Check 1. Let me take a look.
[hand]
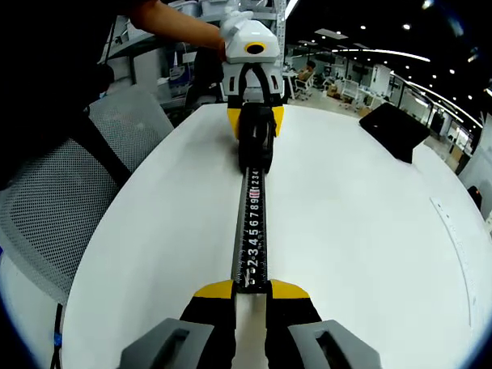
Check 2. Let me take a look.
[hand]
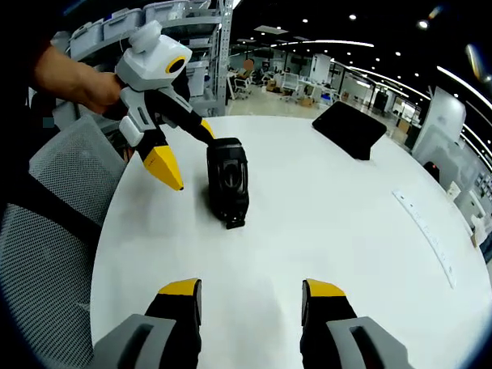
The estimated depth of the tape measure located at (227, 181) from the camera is 19.6 cm.
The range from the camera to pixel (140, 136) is 13.7 cm.
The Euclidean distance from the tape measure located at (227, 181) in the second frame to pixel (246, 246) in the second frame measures 8.0 cm.
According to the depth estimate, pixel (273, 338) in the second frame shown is 11.1 cm from the camera.
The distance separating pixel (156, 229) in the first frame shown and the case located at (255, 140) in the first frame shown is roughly 15.7 cm.
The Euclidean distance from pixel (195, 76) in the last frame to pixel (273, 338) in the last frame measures 126.4 cm.
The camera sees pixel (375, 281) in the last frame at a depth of 15.1 cm.
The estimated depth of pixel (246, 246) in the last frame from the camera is 19.3 cm.
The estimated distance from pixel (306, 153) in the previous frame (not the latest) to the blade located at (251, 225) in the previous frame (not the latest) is 18.3 cm.
